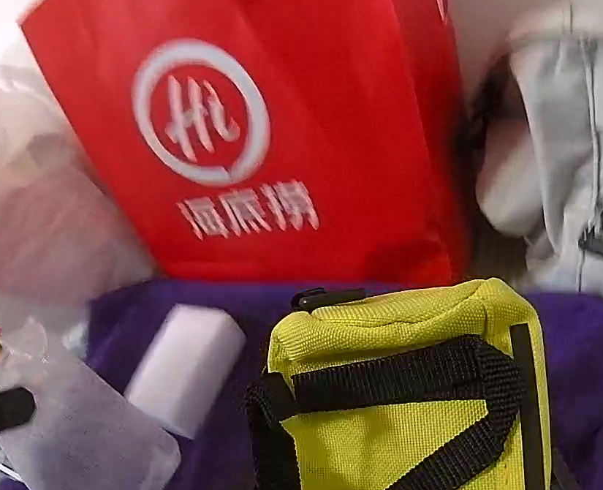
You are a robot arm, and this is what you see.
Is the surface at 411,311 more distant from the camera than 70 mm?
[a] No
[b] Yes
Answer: [b]
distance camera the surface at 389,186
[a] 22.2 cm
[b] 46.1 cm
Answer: [a]
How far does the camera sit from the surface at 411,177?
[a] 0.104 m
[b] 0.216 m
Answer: [b]
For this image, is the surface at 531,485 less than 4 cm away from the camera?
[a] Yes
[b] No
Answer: [b]
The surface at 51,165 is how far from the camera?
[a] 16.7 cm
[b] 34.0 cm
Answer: [b]
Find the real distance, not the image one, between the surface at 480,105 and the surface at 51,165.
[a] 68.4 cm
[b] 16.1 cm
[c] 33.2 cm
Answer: [c]
